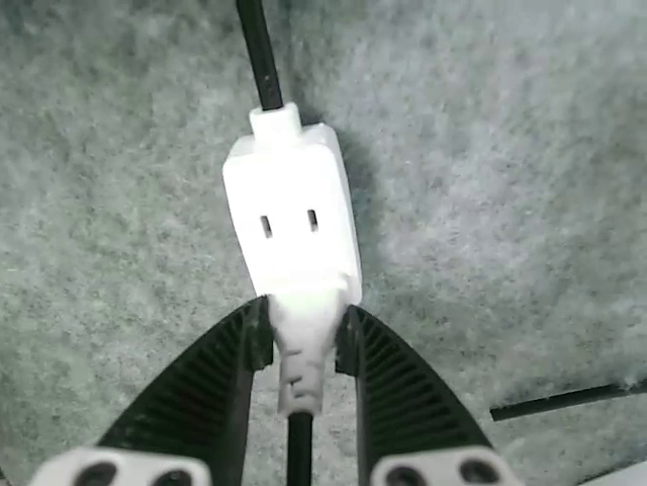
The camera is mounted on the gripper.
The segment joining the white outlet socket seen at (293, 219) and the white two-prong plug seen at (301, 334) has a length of 1.2 in.
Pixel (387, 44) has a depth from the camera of 4.3 in.
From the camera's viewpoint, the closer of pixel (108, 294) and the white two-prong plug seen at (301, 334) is the white two-prong plug seen at (301, 334).
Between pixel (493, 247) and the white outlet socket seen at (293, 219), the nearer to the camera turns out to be the white outlet socket seen at (293, 219).
